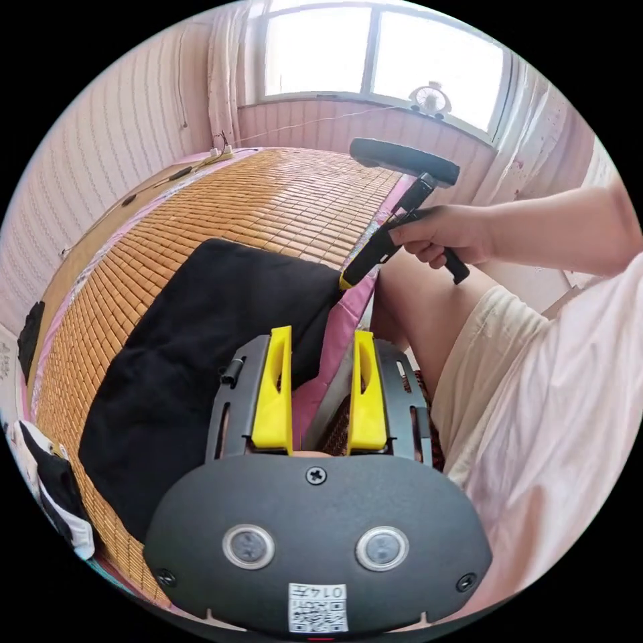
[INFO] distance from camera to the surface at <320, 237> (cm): 41.4
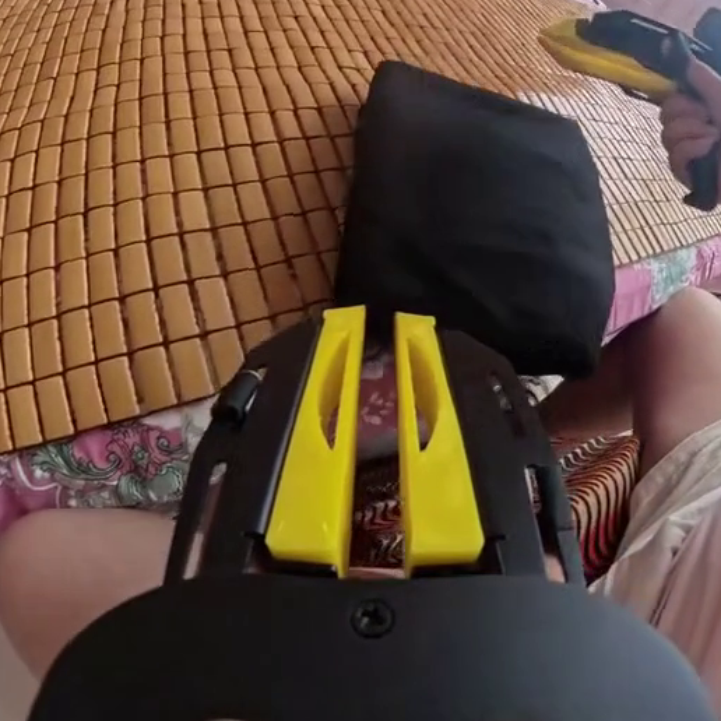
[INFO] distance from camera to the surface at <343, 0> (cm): 46.7
